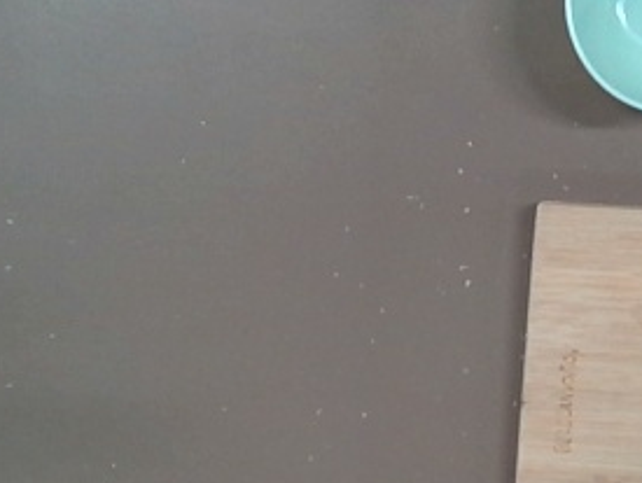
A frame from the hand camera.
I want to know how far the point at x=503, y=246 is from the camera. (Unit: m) 0.54 m
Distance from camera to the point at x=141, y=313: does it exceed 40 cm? Yes
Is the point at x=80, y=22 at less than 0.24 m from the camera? No
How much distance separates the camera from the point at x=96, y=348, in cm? 60 cm
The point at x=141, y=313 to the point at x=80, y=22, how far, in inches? 7 in
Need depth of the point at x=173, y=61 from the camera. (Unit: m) 0.56 m
